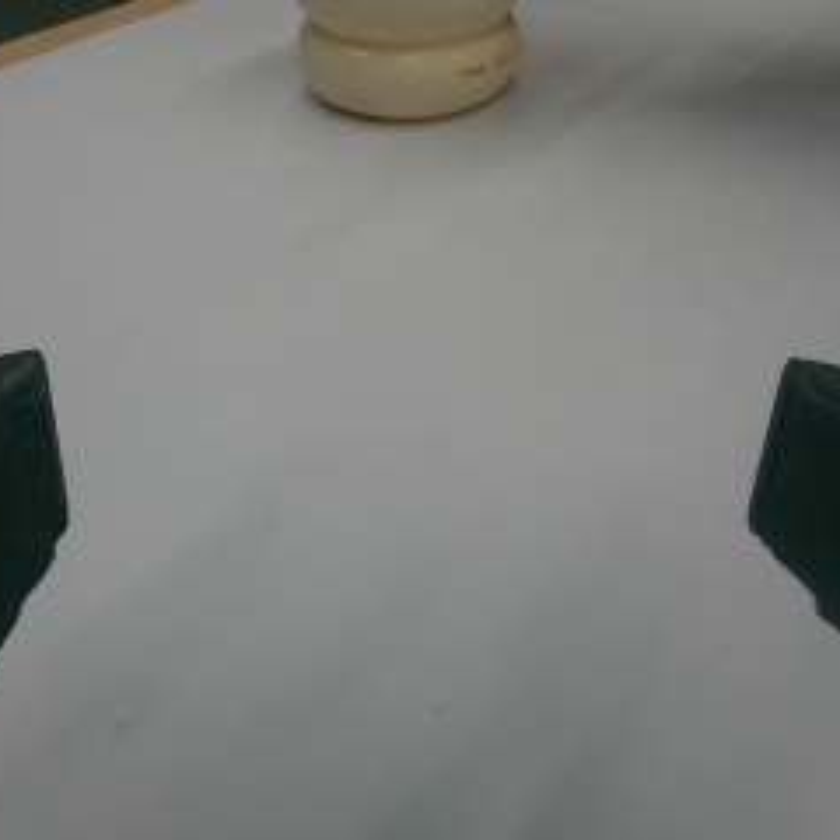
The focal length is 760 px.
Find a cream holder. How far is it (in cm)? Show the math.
Position in the image: (411, 61)
Edge pixels: (302, 61), (519, 61)
Apparent size = 519 − 302 = 217 px
Actual size ≈ 9.7 cm
Depth = focal length × actual size ÷ apparent size = 760 × 9.7 ÷ 217 = 34.0 cm
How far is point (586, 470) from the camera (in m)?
0.195
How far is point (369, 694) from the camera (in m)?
0.155
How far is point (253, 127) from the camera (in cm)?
34.9
